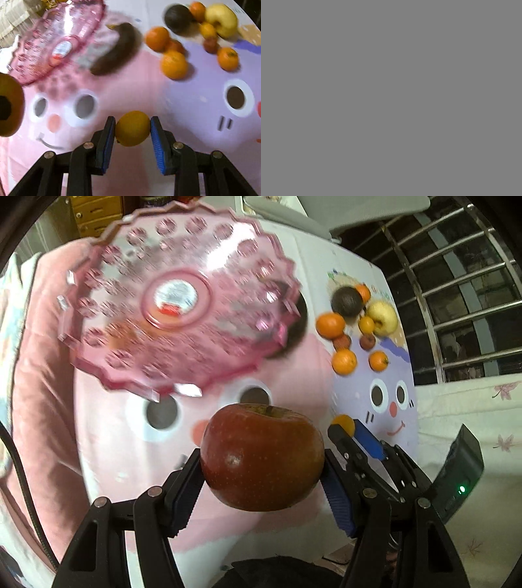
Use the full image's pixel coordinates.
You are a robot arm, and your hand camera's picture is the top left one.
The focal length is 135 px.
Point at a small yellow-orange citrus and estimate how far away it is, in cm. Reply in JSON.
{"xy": [133, 128], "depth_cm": 11.3}
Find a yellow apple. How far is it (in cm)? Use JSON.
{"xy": [222, 20], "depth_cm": 18.6}
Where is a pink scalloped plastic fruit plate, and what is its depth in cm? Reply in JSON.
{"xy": [61, 37], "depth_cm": 31.7}
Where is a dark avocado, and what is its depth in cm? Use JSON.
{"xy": [178, 18], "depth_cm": 21.1}
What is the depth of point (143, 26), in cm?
27.7
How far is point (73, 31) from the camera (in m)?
0.31
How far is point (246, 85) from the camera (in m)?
0.17
